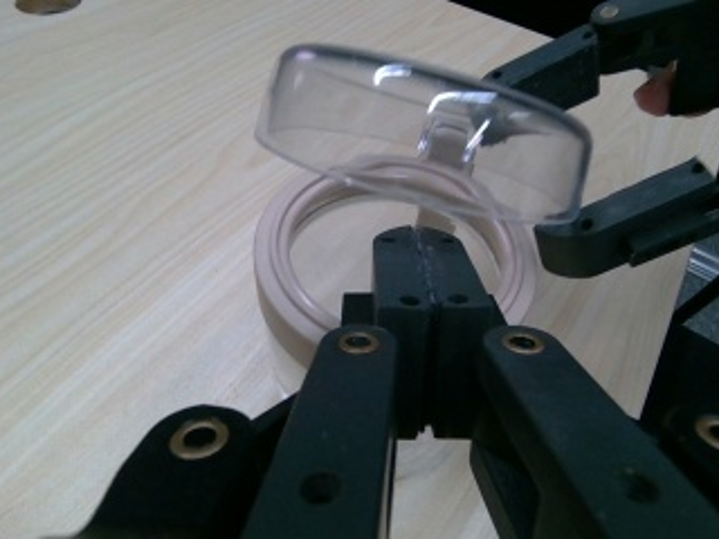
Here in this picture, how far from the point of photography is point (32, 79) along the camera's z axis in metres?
0.348

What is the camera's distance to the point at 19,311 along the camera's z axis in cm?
23.0

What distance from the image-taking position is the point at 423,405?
0.280 feet

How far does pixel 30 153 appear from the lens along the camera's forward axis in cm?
29.9

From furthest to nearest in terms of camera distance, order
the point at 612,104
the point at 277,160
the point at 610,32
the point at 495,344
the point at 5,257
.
the point at 612,104 > the point at 277,160 > the point at 5,257 > the point at 610,32 > the point at 495,344

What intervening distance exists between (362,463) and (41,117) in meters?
0.358

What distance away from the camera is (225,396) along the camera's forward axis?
0.685 feet

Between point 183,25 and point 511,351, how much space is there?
0.435 meters

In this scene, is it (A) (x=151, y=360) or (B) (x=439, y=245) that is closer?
(B) (x=439, y=245)

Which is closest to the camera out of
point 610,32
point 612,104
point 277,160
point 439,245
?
point 439,245

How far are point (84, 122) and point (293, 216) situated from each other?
258 millimetres

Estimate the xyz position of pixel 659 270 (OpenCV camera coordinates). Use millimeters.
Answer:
(169, 1, 266)

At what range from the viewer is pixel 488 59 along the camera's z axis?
1.327 feet

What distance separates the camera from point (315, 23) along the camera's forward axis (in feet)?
1.396

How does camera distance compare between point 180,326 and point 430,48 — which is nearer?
point 180,326

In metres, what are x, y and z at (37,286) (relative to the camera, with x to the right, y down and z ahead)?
(-0.154, 0.008, 0.239)

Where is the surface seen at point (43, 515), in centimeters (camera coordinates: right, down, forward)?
(-11.3, 8.8, 17.8)

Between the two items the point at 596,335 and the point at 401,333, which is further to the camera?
the point at 596,335

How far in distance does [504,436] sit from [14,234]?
27.6 centimetres

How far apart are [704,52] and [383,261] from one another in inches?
5.17

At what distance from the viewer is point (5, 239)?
256 millimetres

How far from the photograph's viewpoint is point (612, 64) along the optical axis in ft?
0.500

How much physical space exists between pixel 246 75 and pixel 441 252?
1.032 ft
